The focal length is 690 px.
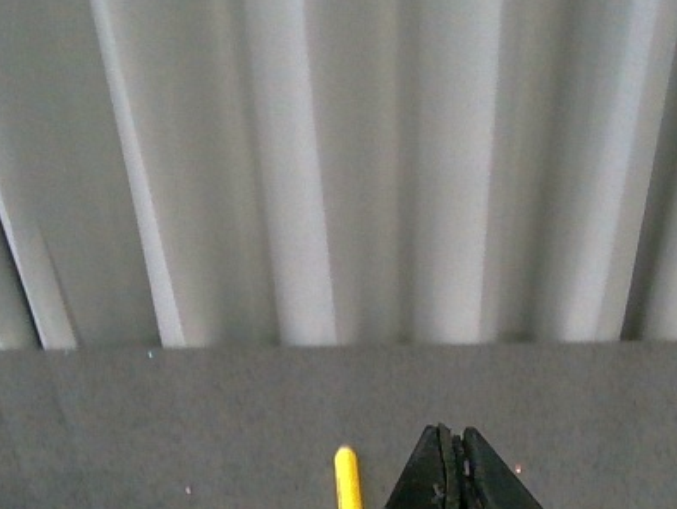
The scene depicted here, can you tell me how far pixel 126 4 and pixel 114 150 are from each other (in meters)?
0.158

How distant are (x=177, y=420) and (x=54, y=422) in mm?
103

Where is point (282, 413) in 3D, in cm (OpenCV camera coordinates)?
(-4.6, 13.3, 56.7)

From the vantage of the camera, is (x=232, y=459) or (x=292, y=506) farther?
(x=232, y=459)

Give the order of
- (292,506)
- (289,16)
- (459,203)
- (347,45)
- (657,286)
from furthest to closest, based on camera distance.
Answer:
1. (657,286)
2. (459,203)
3. (347,45)
4. (289,16)
5. (292,506)

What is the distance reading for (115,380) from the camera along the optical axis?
0.620 meters

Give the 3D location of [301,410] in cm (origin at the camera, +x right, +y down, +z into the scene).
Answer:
(-3.1, 13.1, 57.0)

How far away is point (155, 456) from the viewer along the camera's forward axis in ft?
1.734

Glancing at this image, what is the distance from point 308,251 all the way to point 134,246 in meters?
0.187

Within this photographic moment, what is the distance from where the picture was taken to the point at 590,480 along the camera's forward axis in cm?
47.7

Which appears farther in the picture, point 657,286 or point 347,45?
point 657,286

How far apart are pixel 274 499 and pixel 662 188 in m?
0.427

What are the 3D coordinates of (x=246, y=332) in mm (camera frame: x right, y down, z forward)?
(-96, 83, 721)

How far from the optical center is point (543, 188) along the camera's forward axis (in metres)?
0.622

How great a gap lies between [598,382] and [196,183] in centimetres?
39.6

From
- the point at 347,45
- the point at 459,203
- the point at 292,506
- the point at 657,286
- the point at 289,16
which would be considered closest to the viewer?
the point at 292,506

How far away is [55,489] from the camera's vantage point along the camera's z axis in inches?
19.78

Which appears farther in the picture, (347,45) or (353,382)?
(353,382)

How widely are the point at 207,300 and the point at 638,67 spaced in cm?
43.0

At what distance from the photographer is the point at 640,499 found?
457 millimetres

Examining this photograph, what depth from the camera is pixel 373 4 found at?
559mm

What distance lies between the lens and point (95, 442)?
54.8 centimetres

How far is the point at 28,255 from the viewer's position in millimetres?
621
